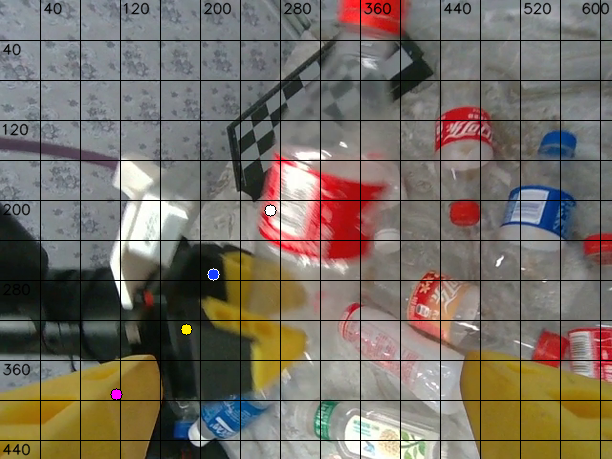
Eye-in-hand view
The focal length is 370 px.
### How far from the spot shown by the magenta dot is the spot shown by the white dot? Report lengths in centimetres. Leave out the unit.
13.0

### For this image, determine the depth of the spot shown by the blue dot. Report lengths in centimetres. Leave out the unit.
25.6

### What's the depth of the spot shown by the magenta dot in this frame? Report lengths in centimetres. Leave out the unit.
7.4

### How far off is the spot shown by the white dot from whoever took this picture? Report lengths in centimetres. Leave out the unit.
19.6

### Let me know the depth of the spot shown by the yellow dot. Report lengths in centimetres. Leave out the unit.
19.5

